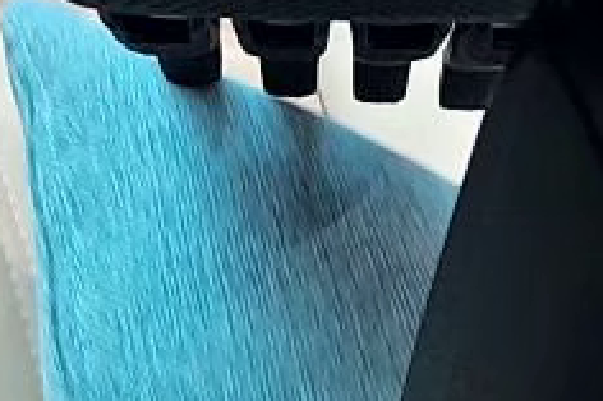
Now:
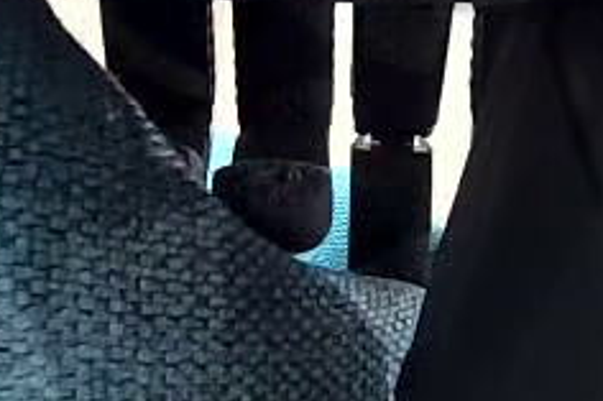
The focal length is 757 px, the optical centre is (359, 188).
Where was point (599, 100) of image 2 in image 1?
on the gripper
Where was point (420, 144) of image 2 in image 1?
out of view
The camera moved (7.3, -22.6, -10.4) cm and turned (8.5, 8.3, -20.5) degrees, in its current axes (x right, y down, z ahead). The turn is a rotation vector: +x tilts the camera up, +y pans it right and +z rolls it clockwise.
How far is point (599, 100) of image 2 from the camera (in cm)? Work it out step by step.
Match in image 1: it moves with the camera, so can't triangulate
Depth ~ 4.8 cm
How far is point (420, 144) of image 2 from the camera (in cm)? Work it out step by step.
Match in image 1: out of view, so can't triangulate
Depth ~ 12.0 cm
